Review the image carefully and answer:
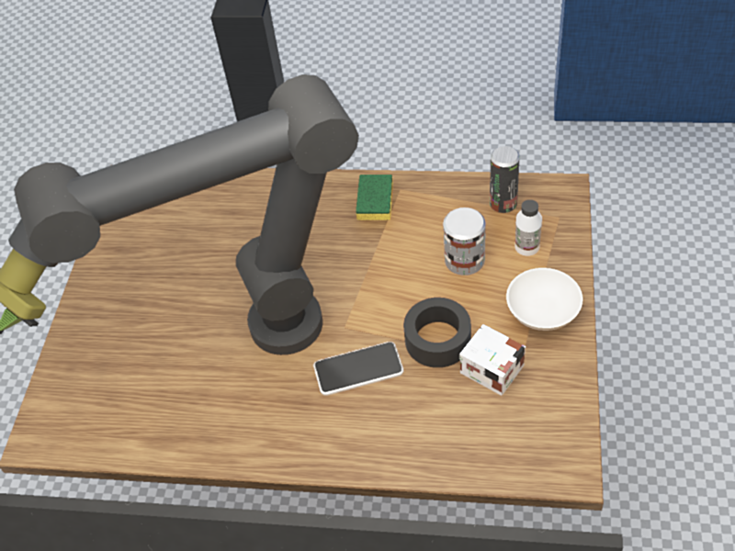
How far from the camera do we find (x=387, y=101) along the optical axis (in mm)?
3206

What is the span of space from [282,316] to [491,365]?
355 millimetres

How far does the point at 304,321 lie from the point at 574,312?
1.535ft

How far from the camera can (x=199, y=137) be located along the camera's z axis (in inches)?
55.17

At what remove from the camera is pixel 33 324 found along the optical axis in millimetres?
1418

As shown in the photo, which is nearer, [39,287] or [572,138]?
[39,287]

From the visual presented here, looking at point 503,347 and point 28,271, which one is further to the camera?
point 503,347

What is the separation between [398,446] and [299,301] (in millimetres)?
288

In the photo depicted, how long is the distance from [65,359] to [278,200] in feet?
1.787

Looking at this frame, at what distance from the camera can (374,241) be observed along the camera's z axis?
185.2 cm

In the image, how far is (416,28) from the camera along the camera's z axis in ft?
11.244

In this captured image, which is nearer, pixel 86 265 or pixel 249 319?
pixel 249 319

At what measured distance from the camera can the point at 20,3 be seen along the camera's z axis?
372.5 cm

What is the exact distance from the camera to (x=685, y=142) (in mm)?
2976

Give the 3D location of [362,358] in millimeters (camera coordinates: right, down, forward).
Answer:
(-9, 143, 1679)

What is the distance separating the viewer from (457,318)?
5.494ft

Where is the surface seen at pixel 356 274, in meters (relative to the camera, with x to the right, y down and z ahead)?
(-0.021, -0.003, 1.806)
